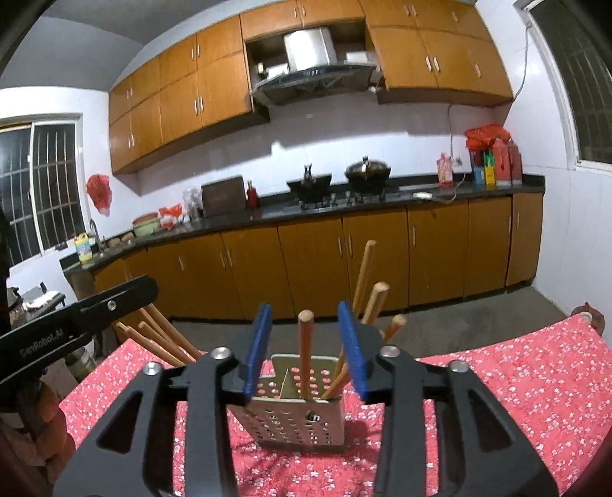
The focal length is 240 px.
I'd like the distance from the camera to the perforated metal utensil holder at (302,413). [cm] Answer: 19.1
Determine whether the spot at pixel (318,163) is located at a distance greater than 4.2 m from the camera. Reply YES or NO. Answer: NO
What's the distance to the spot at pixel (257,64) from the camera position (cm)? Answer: 145.0
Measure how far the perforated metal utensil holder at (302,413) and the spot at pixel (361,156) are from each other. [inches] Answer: 70.0
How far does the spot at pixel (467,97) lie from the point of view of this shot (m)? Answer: 1.192
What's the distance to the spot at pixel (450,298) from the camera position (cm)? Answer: 134.9
